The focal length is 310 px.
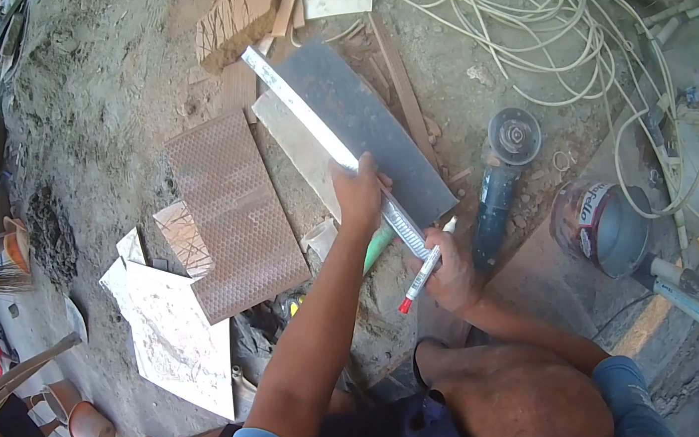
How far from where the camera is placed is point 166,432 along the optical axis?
0.81 metres

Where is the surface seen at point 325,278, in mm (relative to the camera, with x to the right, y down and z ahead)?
(-29, 72, 364)

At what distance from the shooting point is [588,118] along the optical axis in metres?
0.48

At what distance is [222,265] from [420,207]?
400 mm

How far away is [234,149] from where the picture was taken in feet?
1.97

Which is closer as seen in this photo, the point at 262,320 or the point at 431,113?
the point at 431,113

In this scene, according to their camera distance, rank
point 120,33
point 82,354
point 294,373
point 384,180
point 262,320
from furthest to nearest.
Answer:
point 82,354, point 120,33, point 262,320, point 384,180, point 294,373

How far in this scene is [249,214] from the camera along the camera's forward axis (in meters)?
0.60

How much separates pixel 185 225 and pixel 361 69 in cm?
49.3

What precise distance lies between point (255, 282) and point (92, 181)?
759mm

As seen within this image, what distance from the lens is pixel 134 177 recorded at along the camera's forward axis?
2.360ft

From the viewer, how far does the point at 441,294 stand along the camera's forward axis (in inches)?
15.71

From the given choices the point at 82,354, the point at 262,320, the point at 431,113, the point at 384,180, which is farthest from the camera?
the point at 82,354

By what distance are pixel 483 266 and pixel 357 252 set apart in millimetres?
266

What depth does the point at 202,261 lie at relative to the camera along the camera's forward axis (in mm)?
594

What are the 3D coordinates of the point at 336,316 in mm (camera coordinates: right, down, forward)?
(-16, 115, 348)

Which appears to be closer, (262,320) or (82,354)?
(262,320)

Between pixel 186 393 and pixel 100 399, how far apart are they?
0.95 metres

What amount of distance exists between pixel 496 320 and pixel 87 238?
1.24m

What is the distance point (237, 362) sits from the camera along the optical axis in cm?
66.7

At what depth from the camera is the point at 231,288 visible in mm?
583

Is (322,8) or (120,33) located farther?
(120,33)

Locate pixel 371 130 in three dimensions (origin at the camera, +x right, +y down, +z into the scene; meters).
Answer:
(0.037, -0.149, 0.500)
